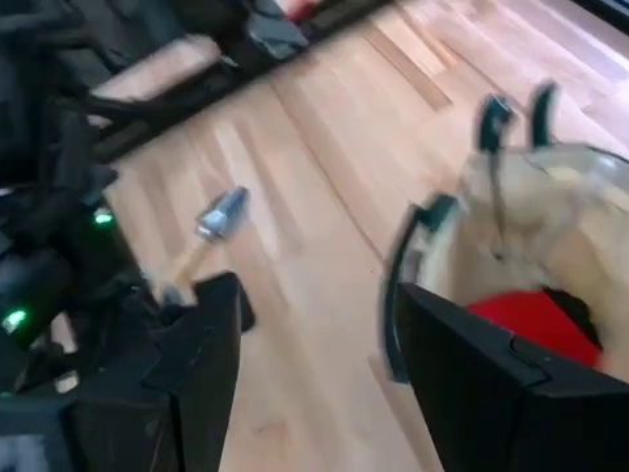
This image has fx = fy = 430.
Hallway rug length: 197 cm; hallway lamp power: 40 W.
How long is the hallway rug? 197 cm
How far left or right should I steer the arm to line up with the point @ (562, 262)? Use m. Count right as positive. 0.206
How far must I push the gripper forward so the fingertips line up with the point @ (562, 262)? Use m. 0.209
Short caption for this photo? Robot gripper above a wooden tabletop
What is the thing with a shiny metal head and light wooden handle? A hammer-like tool
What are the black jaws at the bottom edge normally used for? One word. Gripping
